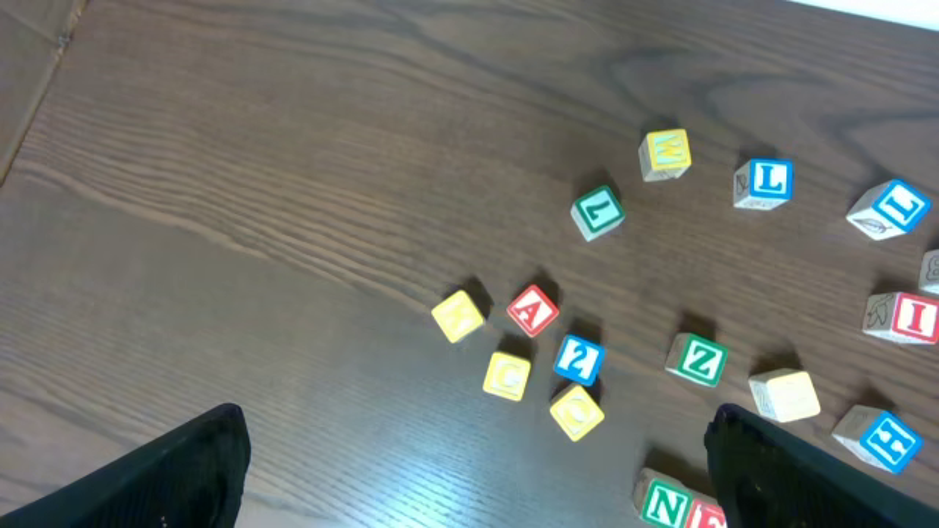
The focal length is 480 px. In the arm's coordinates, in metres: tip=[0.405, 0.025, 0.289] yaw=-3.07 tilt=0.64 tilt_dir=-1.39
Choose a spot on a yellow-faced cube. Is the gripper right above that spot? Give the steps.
Yellow-faced cube: pixel (575, 409)
Spot straight below the gripper: (500, 372)
Gap right in the picture ≈ 0.054 m
Gap up in the picture ≈ -0.026 m
Picture right, in the arm's axes = (cos(yaw), sin(yaw)) = (cos(-3.07), sin(-3.07)) = (-0.997, -0.072)
Picture up, in the arm's axes = (-sin(yaw), cos(yaw)) = (0.072, -0.997)
Move = gap right · picture right + gap up · picture up = 0.054 · (-0.997, -0.072) + (-0.026) · (0.072, -0.997) = (-0.056, 0.022) m
Goal = tip + move = (0.405, 0.025) + (-0.056, 0.022) = (0.349, 0.047) m
Distance to move = √((-0.056)² + 0.022²) = 0.060 m
Lined up (within 0.02 m)? 0.060 ≥ 0.02, so no
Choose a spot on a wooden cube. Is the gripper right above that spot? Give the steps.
Wooden cube: pixel (781, 387)
Spot straight below the gripper: (500, 372)
Gap right in the picture ≈ 0.199 m
Gap up in the picture ≈ -0.009 m
Picture right, in the arm's axes = (cos(yaw), sin(yaw)) = (cos(-3.07), sin(-3.07)) = (-0.997, -0.072)
Picture up, in the arm's axes = (-sin(yaw), cos(yaw)) = (0.072, -0.997)
Move = gap right · picture right + gap up · picture up = 0.199 · (-0.997, -0.072) + (-0.009) · (0.072, -0.997) = (-0.199, -0.005) m
Goal = tip + move = (0.405, 0.025) + (-0.199, -0.005) = (0.206, 0.020) m
Distance to move = √((-0.199)² + (-0.005)²) = 0.199 m
Lined up (within 0.02 m)? 0.199 ≥ 0.02, so no
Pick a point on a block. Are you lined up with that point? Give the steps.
Block: pixel (888, 211)
Spot straight below the gripper: (500, 372)
Gap right in the picture ≈ 0.282 m
Gap up in the picture ≈ 0.117 m
Picture right, in the arm's axes = (cos(yaw), sin(yaw)) = (cos(-3.07), sin(-3.07)) = (-0.997, -0.072)
Picture up, in the arm's axes = (-sin(yaw), cos(yaw)) = (0.072, -0.997)
Move = gap right · picture right + gap up · picture up = 0.282 · (-0.997, -0.072) + 0.117 · (0.072, -0.997) = (-0.273, -0.137) m
Goal = tip + move = (0.405, 0.025) + (-0.273, -0.137) = (0.132, -0.112) m
Distance to move = √((-0.273)² + (-0.137)²) = 0.305 m
Lined up (within 0.02 m)? 0.305 ≥ 0.02, so no
